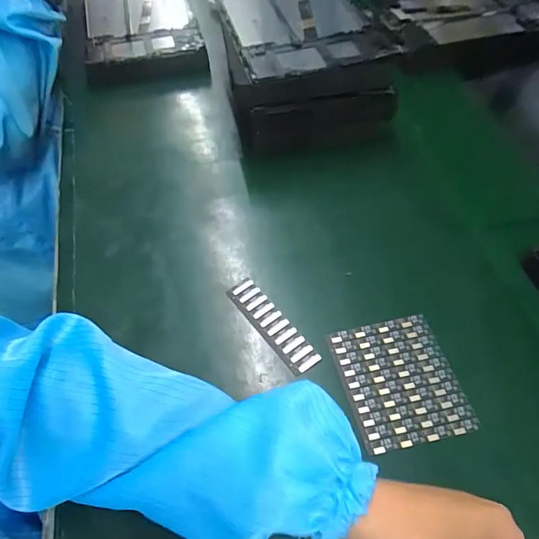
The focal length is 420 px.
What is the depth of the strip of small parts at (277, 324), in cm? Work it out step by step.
Edge pixels: (237, 283), (310, 369)
True size ≈ 9.3 cm
Size in the image = √((310 − 237)² + (369 − 283)²) = 113 px
Distance from the camera = focal length × true size ÷ size in the image = 420 × 9.3 ÷ 113 = 34.6 cm
